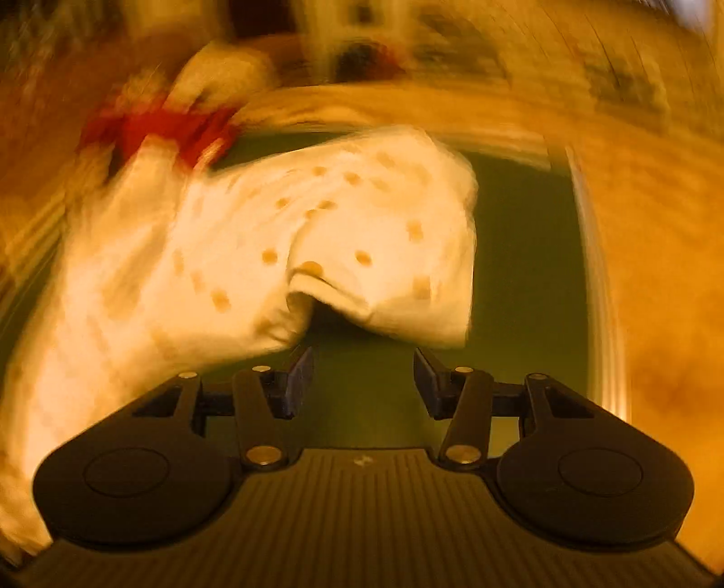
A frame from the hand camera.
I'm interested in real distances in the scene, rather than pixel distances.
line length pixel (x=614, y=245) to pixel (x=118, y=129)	64.0 cm
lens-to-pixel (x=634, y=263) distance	23.7 cm
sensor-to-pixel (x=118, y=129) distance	36.4 cm
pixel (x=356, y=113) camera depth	52.0 cm
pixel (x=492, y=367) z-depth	19.3 cm
